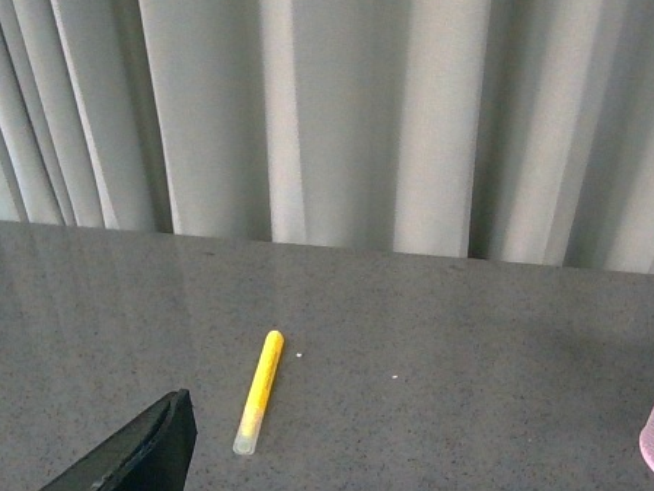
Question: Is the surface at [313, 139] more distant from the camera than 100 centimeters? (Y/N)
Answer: N

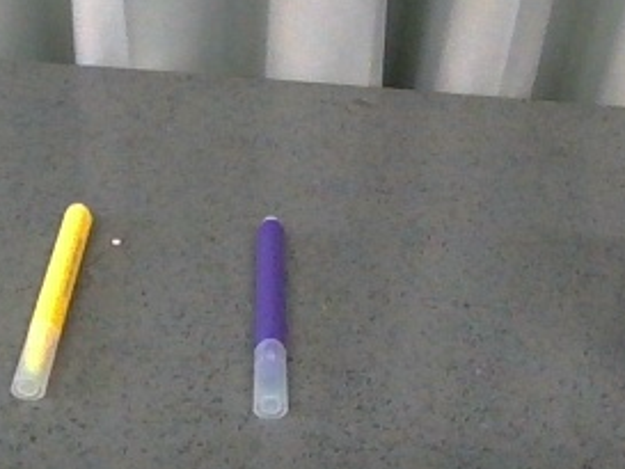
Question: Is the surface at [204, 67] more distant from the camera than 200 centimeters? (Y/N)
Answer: N

